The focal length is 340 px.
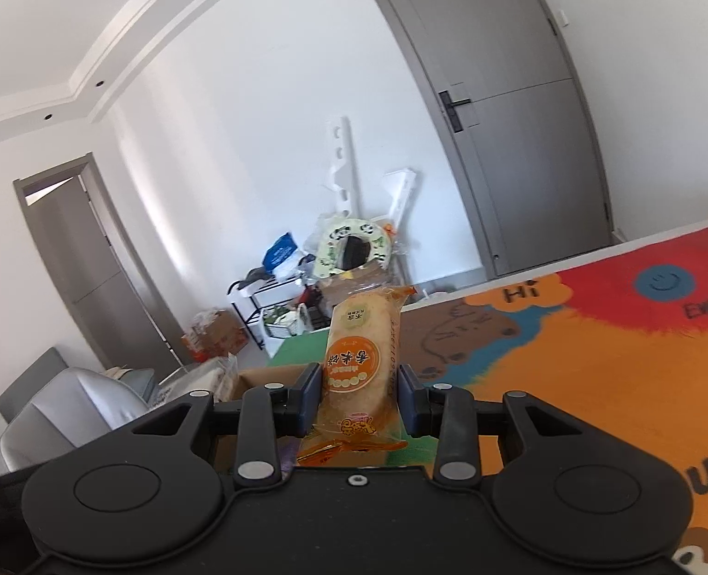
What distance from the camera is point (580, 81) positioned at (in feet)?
4.144

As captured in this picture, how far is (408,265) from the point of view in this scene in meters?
2.028

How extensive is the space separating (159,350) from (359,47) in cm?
268.1

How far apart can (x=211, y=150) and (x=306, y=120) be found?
0.693 m

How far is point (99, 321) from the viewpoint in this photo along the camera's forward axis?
2123 mm

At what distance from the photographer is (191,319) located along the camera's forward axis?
105.68 inches

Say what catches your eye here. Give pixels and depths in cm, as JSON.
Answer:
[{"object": "orange bread packet", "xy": [361, 368], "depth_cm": 13.4}, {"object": "colourful mat", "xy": [578, 354], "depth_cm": 30.5}]

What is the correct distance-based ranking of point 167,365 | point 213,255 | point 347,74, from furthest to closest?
1. point 167,365
2. point 213,255
3. point 347,74

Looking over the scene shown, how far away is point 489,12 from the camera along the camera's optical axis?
124.5 centimetres

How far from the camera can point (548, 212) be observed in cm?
166.7

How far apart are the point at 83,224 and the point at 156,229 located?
65.4 centimetres

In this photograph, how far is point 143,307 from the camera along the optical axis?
250.1cm

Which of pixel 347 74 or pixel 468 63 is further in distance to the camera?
pixel 347 74

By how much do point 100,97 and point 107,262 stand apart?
1365 mm

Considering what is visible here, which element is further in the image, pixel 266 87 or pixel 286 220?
pixel 286 220

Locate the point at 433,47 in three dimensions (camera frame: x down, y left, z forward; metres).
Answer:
(-1.235, -0.407, 1.427)

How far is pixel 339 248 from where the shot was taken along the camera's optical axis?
1732 millimetres

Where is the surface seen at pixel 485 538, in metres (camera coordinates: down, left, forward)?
(0.038, -0.020, 0.039)
